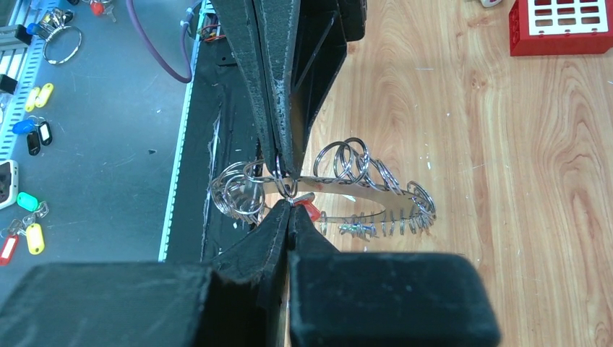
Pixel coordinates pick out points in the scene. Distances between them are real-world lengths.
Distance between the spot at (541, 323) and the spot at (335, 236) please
About 22cm.
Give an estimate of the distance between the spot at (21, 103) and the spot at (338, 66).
About 68cm.
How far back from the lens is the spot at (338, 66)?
About 16cm.
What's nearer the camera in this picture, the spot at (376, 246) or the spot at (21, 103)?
The spot at (376, 246).
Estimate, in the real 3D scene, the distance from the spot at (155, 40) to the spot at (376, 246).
About 50cm.
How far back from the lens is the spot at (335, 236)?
About 37cm.
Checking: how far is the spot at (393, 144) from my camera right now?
About 39cm.
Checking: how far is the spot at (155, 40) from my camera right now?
About 53cm.
